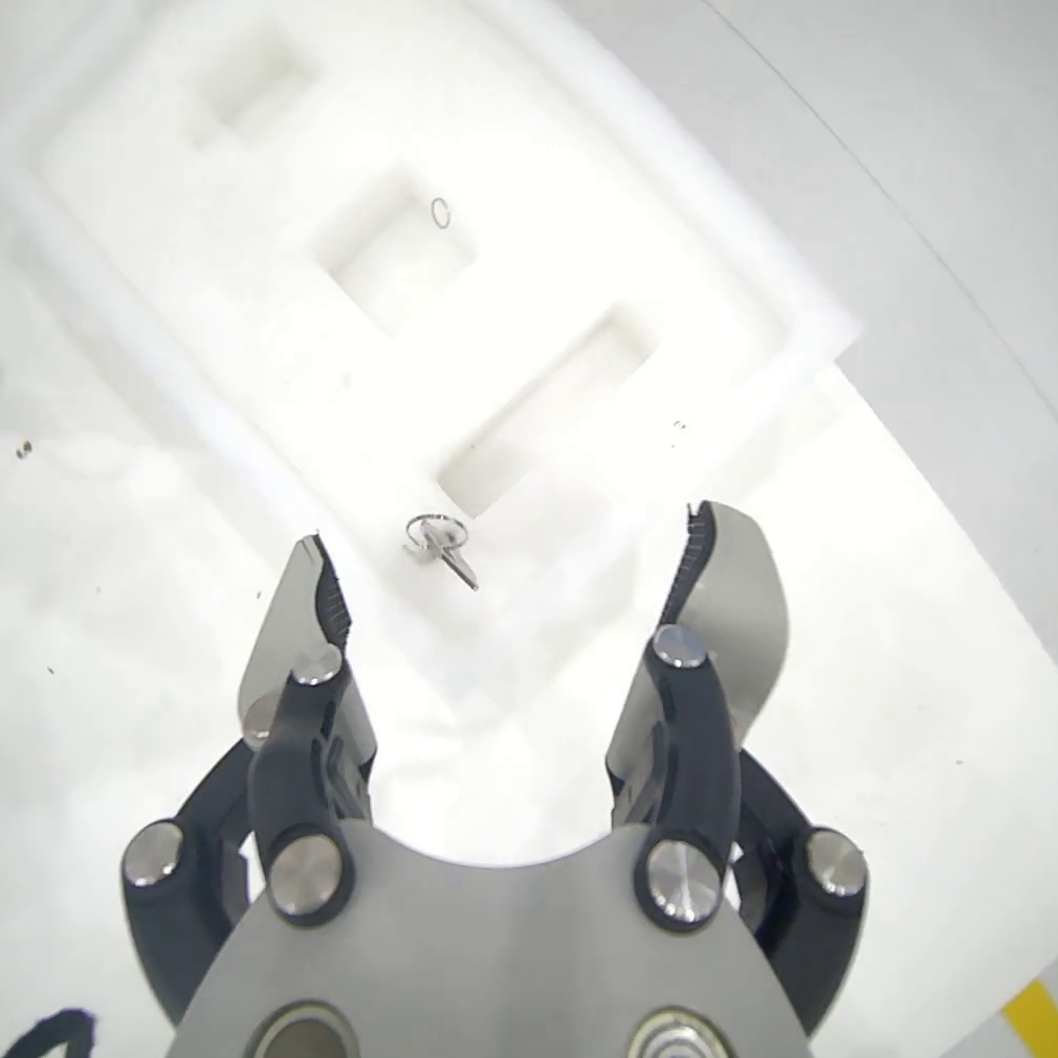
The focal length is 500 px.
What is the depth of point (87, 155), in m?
0.181
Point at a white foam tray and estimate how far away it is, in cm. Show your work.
Pixel: (238, 182)
Opposite edges: (214, 455), (611, 58)
Size in the image = sqrt((611 - 214)^2 + (455 - 58)^2) = 561 px
True size ≈ 20.9 cm
Depth = focal length * true size / size in the image = 500 * 20.9 / 561 = 18.6 cm
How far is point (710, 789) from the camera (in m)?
0.068
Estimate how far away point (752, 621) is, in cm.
9.2
